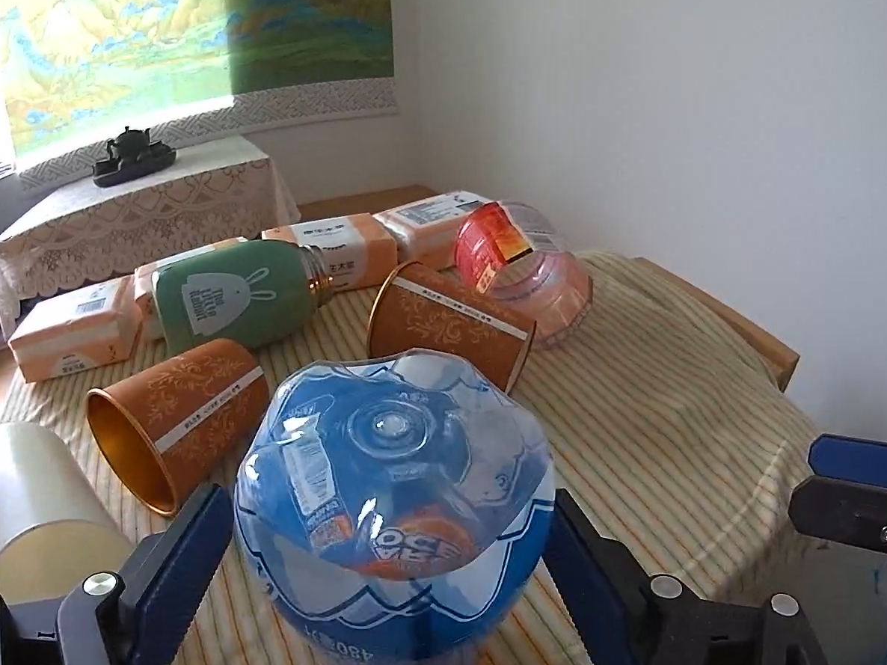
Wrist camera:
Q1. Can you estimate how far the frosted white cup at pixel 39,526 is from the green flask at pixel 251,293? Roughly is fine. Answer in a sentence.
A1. The segment joining the green flask at pixel 251,293 and the frosted white cup at pixel 39,526 has a length of 20 cm.

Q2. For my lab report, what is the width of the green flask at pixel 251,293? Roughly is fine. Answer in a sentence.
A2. A grasp on the green flask at pixel 251,293 requires a jaw opening of about 7 cm.

